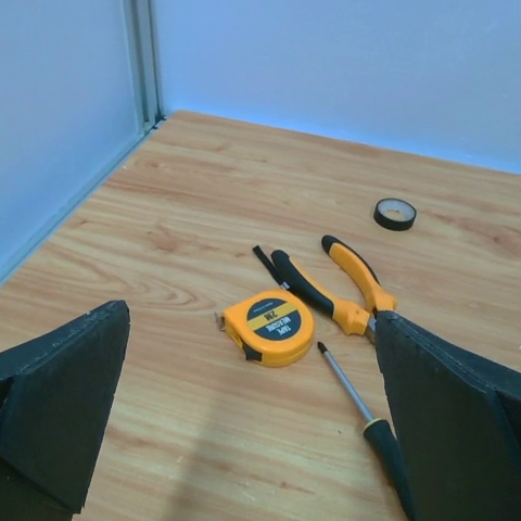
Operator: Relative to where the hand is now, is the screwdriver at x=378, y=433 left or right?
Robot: right
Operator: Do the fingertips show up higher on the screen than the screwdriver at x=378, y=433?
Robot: yes
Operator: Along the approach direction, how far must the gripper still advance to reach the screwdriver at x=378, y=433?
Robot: 0.008 m
